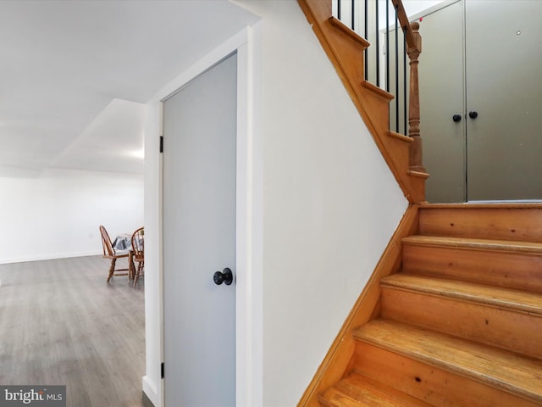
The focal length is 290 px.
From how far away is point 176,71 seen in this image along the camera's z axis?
4.85 ft

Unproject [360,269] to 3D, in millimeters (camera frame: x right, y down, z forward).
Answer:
(446, 327, 1442)

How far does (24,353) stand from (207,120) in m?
2.64

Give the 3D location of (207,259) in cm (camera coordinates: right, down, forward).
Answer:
(-30, 26, 134)

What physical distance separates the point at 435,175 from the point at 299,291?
7.63 feet

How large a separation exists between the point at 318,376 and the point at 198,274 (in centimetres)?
69

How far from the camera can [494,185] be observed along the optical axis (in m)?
2.52

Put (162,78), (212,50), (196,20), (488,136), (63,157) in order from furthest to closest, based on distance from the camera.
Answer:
1. (63,157)
2. (488,136)
3. (162,78)
4. (212,50)
5. (196,20)

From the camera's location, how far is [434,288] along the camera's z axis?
1.33 m

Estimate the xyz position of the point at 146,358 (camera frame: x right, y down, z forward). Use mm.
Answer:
(-819, 1020, 1909)

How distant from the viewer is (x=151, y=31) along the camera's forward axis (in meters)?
1.14

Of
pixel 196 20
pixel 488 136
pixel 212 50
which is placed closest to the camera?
pixel 196 20

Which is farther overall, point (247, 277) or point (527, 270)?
point (527, 270)

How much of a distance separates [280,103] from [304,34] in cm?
36

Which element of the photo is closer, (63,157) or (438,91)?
(438,91)

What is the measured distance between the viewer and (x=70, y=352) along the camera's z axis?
2.42 meters

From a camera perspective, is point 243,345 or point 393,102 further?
point 393,102

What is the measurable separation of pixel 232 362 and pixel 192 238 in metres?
0.59

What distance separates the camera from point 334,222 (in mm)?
1309

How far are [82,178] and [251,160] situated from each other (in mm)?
8229

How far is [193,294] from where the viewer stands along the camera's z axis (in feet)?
4.71

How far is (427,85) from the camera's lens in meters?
2.89

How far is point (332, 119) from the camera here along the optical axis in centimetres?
132
